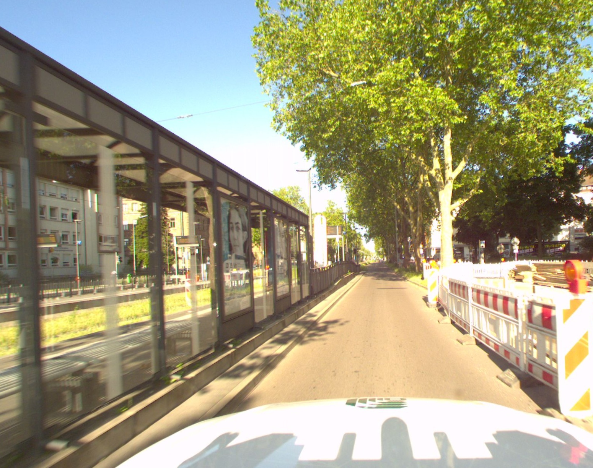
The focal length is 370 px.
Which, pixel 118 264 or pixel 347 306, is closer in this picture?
pixel 118 264

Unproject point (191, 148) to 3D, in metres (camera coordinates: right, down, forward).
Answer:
(-1.20, -1.02, 4.98)

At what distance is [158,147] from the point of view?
170 inches

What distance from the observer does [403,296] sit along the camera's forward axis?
14.5 m

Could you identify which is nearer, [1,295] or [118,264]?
[118,264]

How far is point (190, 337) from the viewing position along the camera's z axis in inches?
205

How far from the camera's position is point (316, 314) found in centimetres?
981

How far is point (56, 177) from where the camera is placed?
545 cm

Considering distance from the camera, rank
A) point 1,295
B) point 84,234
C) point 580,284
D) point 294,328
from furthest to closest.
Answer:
point 84,234 → point 1,295 → point 580,284 → point 294,328

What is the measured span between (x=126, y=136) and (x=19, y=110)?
3.42 ft

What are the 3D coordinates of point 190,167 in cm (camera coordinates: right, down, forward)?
(-123, -79, 501)

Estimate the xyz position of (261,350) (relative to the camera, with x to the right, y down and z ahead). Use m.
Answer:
(-0.50, 1.84, 6.05)

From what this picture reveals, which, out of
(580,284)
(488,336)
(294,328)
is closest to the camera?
(488,336)

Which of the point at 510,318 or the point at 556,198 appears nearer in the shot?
the point at 510,318

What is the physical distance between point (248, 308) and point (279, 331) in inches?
58.6

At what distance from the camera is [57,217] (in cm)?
6089

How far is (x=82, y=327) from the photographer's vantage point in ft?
35.8

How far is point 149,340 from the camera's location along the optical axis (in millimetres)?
4174

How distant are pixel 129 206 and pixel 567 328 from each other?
91.7 m

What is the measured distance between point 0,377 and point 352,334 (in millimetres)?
5630

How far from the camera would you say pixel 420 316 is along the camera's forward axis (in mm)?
9074

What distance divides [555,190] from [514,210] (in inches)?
168

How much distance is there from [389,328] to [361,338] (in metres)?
1.12
